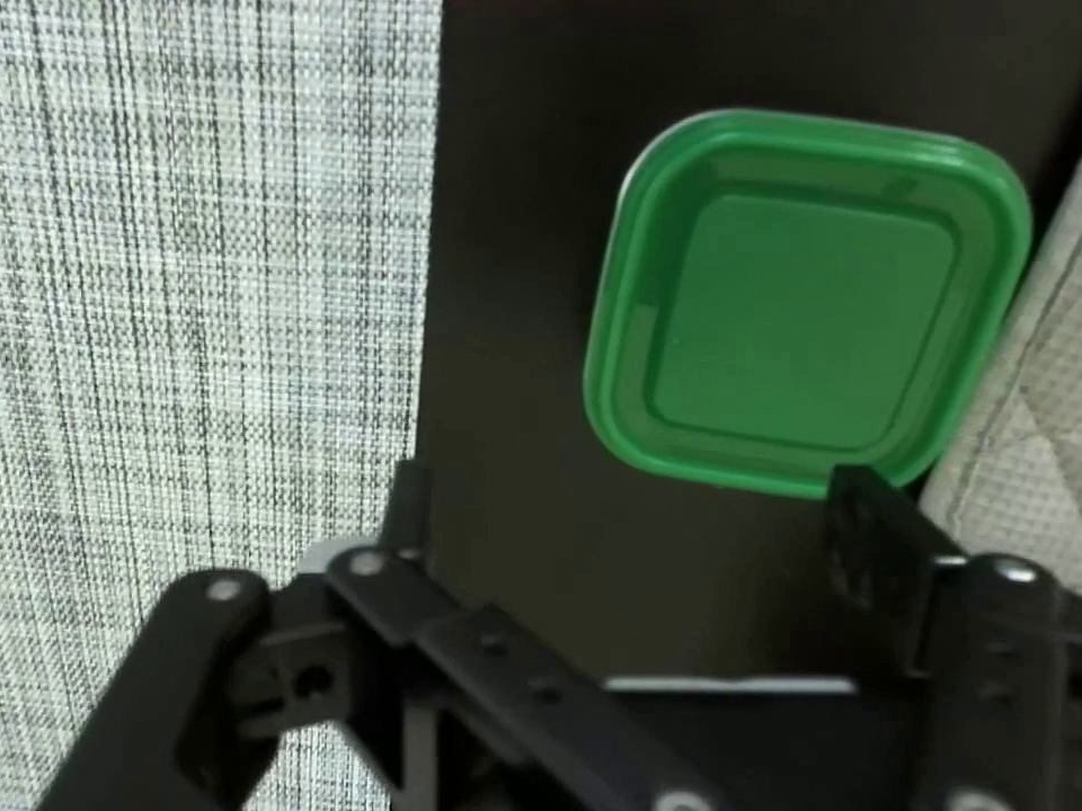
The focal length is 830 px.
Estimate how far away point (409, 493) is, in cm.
14.2
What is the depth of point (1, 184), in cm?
22.8
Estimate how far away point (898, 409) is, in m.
0.207
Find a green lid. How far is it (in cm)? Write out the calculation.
Location: (808, 315)
Opposite edges: (600, 273), (997, 337)
Apparent size = sqrt((997 - 600)^2 + (337 - 273)^2) = 402 px
Physical size: about 9.5 cm
Distance = focal length * physical size / apparent size = 830 * 9.5 / 402 = 19.6 cm
